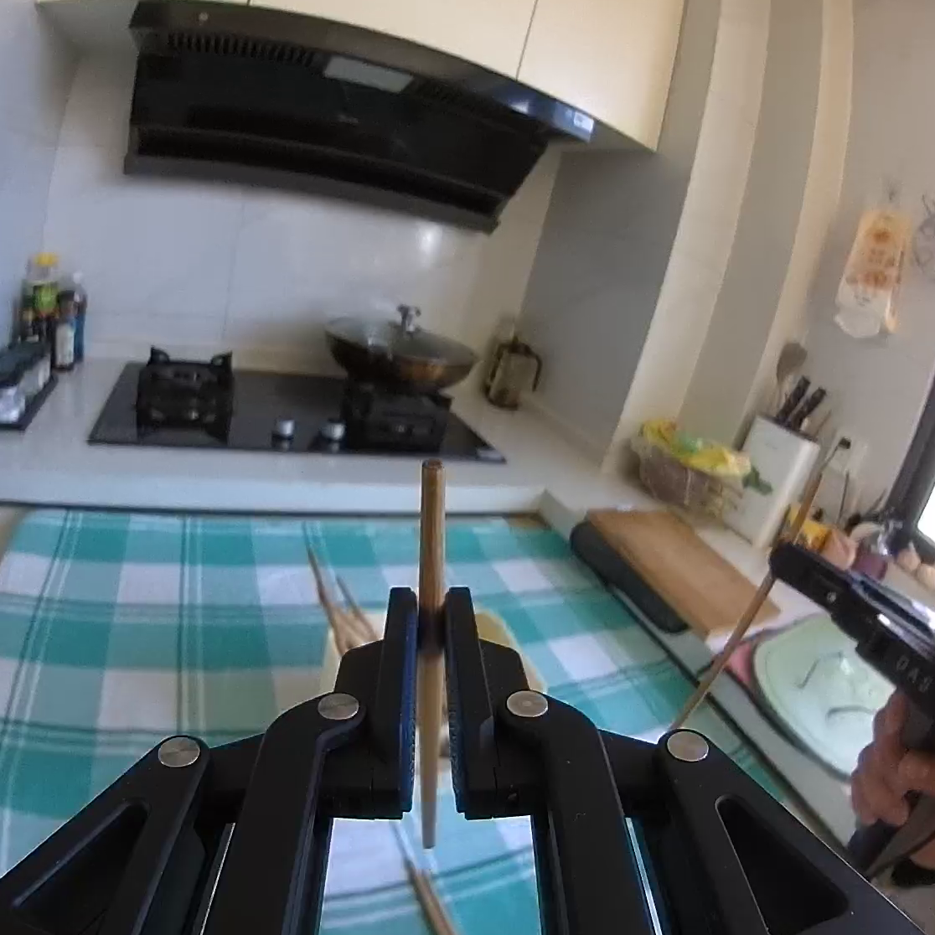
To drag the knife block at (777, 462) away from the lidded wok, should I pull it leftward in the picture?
no

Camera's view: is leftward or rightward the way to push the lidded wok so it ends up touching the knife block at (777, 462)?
rightward

